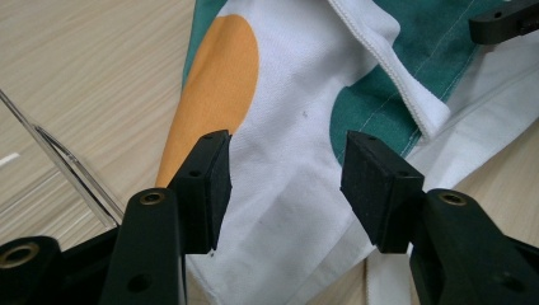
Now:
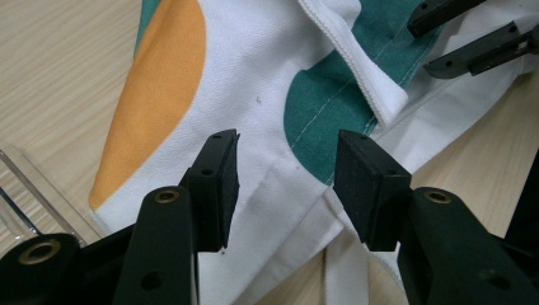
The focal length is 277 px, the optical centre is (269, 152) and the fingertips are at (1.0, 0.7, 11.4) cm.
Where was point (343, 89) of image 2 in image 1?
[385, 104]
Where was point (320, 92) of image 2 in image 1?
[364, 107]
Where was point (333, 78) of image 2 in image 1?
[374, 94]
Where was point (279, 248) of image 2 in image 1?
[328, 253]
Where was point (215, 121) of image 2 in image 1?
[266, 133]
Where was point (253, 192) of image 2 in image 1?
[302, 199]
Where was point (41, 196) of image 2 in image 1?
[96, 202]
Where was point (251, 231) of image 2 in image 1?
[296, 238]
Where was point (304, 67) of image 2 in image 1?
[347, 84]
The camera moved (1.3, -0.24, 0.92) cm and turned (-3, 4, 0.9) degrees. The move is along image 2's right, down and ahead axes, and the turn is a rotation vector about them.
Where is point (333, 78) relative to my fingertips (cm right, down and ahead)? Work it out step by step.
Match in image 1: (374, 94)
Lens distortion: small
Without the rotation = (374, 94) rotated by (3, -4, -0.9) degrees = (353, 79)
Parallax in x = 353 - 333 = 20 px
Pixels from centre = 353 - 269 = 84 px
Depth = (focal length · move right - pixels from centre · move ahead) / parallax = (277 · 1.3 - 84 · 0.92) / 20 = (360.1 - 77.28) / 20 = 282.82 / 20 = 14.1 cm
Right of the camera = (x - centre x) · depth / focal length = (333 - 269) · 14.1 / 277 = 3.3 cm
Down from the camera = (y - centre y) · depth / focal length = (78 - 152) · 14.1 / 277 = -3.8 cm
From the fingertips = (right, down, depth) - fingertips = (3.3, -3.8, 14.1) - (1.0, 0.7, 11.4) = (2.3, -4.5, 2.7) cm
Between the fingers? no
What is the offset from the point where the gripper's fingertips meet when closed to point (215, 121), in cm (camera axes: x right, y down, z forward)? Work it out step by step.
Match in image 1: (266, 133)
Lens distortion: small
Without the rotation = (266, 133) rotated by (3, -4, -0.9) degrees = (246, 118)
Parallax in x = 246 - 215 = 31 px
Pixels from centre = 246 - 269 = -23 px
Depth = (focal length · move right - pixels from centre · move ahead) / parallax = (277 · 1.3 - (-23) · 0.92) / 31 = (360.1 - (-21.16)) / 31 = 381.26 / 31 = 12.3 cm
Right of the camera = (x - centre x) · depth / focal length = (215 - 269) · 12.3 / 277 = -2.4 cm
Down from the camera = (y - centre y) · depth / focal length = (121 - 152) · 12.3 / 277 = -1.4 cm
From the fingertips = (right, down, depth) - fingertips = (-2.4, -1.4, 12.3) - (1.0, 0.7, 11.4) = (-3.4, -2.1, 0.9) cm
Between the fingers? no
